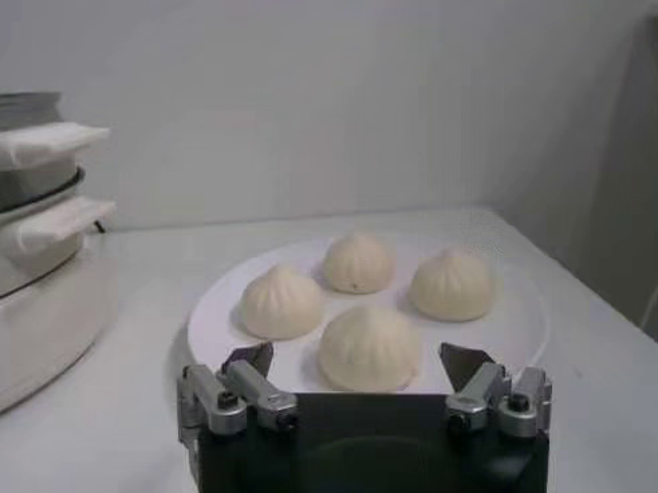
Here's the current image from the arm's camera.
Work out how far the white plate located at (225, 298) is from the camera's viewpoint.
Estimated at 438 mm.

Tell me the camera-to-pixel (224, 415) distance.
It's roughly 141 mm from the lens.

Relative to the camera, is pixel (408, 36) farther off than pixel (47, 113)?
yes

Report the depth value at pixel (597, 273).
I'd say 784 mm.

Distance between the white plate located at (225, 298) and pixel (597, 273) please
Just about 685 mm.

